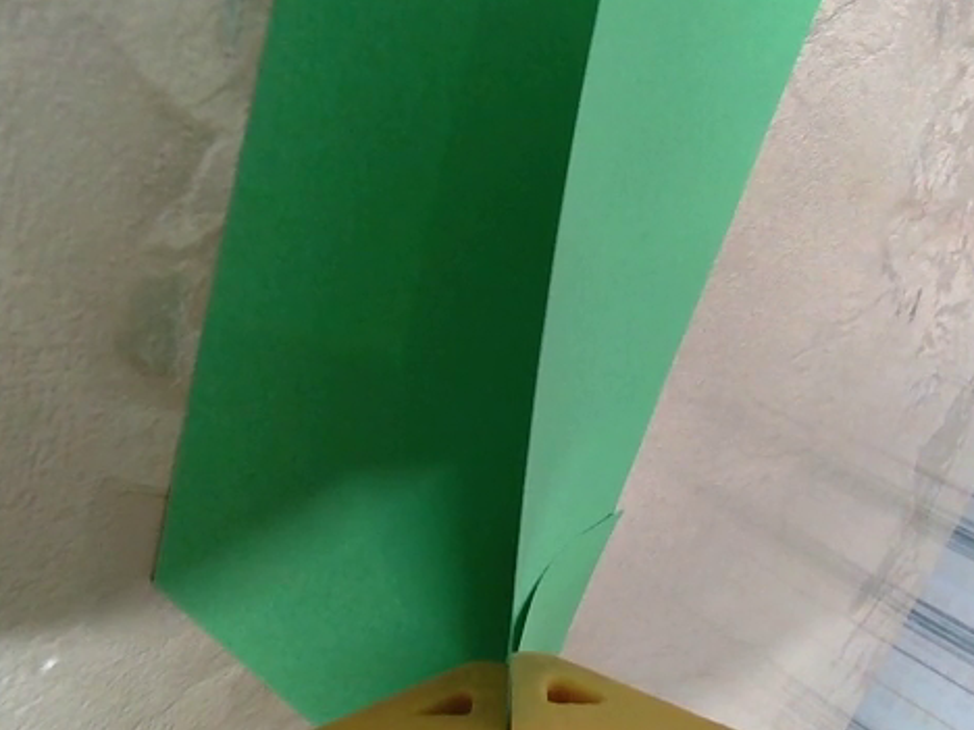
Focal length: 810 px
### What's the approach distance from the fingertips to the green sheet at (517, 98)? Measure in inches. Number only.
1.0

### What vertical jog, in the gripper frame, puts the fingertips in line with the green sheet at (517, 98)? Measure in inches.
up by 2.4

